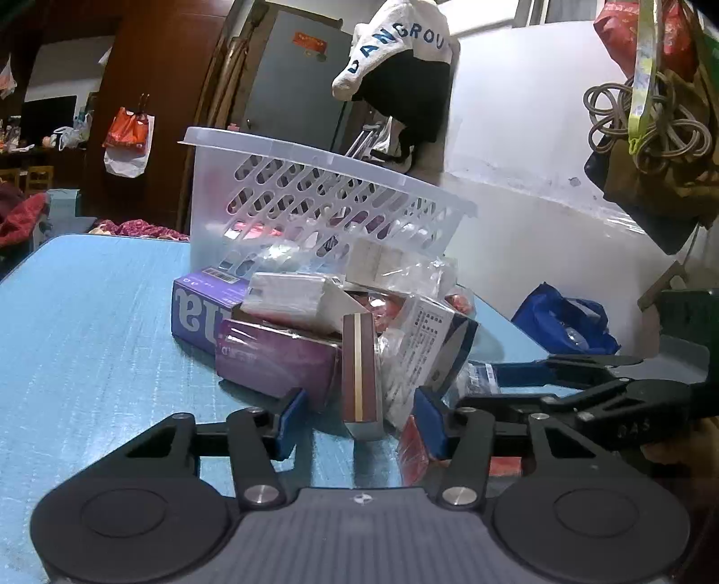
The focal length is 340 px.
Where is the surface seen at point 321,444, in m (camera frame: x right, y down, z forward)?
(-0.018, 0.062, 0.156)

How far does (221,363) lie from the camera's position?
6.61 inches

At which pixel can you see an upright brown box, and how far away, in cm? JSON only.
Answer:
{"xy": [359, 373], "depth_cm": 14.8}

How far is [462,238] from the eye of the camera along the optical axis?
1.089 meters

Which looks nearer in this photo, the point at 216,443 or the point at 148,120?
the point at 216,443

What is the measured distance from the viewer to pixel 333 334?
0.171 m

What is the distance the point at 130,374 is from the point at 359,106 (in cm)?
265.6

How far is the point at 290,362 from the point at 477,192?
1058 mm

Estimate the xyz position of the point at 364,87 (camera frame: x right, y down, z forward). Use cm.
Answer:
(1.9, -84.3, 100.8)

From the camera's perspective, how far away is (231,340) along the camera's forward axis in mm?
165

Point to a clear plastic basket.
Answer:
[314, 197]

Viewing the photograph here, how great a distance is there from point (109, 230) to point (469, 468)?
1.284 metres

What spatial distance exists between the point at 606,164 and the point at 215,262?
2.089ft

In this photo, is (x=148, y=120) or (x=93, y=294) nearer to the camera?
(x=93, y=294)

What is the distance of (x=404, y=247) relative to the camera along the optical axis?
30.5 cm

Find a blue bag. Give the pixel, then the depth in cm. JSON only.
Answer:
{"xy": [566, 319], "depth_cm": 68.9}

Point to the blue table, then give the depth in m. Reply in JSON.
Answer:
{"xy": [90, 324], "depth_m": 0.169}

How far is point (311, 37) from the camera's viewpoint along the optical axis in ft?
6.137

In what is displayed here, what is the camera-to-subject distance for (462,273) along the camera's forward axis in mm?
1076

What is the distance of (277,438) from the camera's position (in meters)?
0.100

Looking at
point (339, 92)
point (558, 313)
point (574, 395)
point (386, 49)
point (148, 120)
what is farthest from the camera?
point (148, 120)
